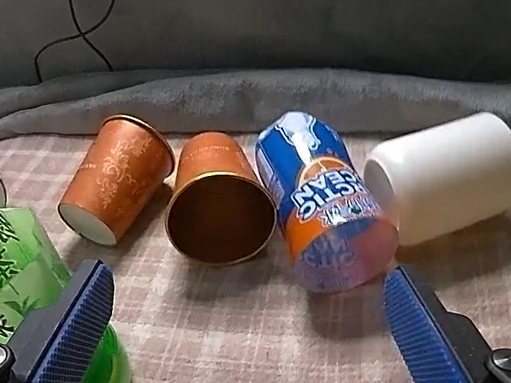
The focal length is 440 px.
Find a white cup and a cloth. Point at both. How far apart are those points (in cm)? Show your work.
White cup: at (440, 180), depth ≈ 24.8 cm
Cloth: at (180, 102), depth ≈ 41.7 cm
Difference in the image plane ≈ 19.0 cm
Depth difference = 41.7 − 24.8 = 16.9 cm
Distance = √(difference in the image plane² + depth difference²) = √(19.0² + 16.9²) = 25.4 cm
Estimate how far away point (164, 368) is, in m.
0.233
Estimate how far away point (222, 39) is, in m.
0.419
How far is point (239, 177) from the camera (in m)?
0.267
